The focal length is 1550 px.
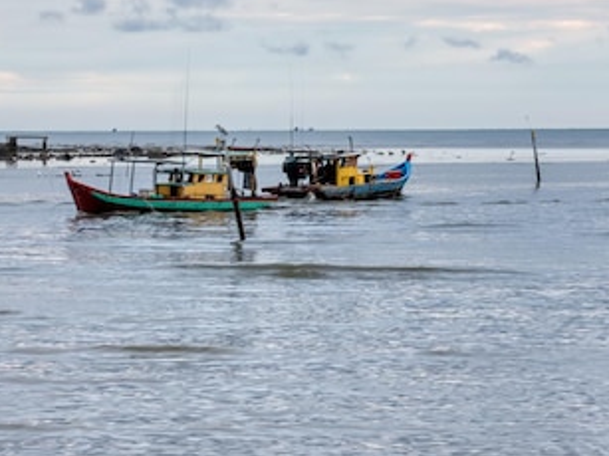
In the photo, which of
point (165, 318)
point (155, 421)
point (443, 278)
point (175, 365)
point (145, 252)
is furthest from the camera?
point (145, 252)

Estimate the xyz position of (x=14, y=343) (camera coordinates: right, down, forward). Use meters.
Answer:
(-6.45, 2.59, 34.54)

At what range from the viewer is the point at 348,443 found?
23.8 meters

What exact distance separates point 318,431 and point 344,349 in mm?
9155

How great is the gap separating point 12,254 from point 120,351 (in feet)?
91.4

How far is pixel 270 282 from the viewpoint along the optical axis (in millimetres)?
49073

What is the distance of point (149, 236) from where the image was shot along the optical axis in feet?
227

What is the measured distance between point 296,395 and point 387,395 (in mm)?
1629

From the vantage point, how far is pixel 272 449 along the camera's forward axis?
2331cm

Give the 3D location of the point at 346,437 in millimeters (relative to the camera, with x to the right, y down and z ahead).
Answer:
(643, 3241, 24209)

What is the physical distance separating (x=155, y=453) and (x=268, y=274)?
94.1ft

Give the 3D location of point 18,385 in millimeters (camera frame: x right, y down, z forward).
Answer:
(-5304, 2928, 28812)

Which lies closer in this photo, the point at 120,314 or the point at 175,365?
the point at 175,365

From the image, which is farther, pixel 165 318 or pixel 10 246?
pixel 10 246

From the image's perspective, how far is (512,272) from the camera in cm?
5222

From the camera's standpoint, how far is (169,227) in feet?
247

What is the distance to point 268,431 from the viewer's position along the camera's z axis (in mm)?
24645

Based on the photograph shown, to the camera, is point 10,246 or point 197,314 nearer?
point 197,314

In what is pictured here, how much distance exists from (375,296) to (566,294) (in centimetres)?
550

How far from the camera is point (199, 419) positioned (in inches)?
1008

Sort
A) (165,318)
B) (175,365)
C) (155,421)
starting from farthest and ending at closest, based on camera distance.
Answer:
1. (165,318)
2. (175,365)
3. (155,421)

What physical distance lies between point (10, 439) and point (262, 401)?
509cm

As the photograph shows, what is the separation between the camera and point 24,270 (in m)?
53.1
